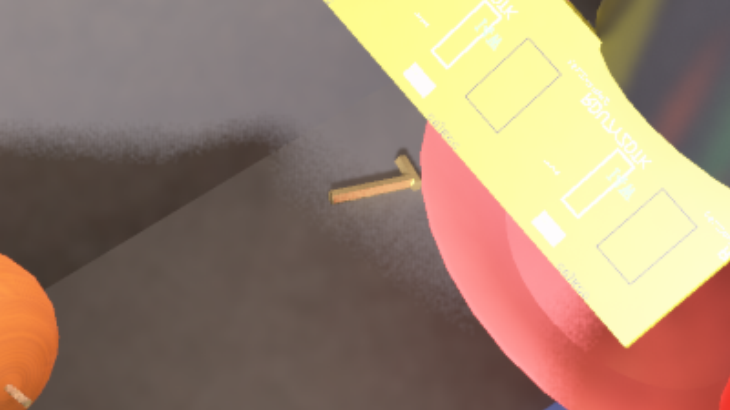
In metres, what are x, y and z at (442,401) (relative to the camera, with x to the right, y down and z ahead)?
(0.034, 0.086, 0.513)

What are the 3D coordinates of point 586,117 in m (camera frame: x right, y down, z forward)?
(0.080, -0.032, 0.420)

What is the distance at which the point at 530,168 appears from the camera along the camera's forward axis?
42.7 centimetres

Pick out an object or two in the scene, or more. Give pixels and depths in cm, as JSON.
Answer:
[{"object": "box", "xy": [539, 121], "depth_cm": 42.6}, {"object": "hex key", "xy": [380, 186], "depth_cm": 59.7}]

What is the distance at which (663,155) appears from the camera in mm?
412

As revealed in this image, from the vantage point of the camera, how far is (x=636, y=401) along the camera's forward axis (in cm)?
45.6

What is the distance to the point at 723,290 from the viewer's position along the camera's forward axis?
529 millimetres

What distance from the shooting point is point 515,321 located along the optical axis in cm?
45.1

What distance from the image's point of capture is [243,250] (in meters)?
0.564

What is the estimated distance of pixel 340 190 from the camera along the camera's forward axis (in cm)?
59.1

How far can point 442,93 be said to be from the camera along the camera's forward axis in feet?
1.434
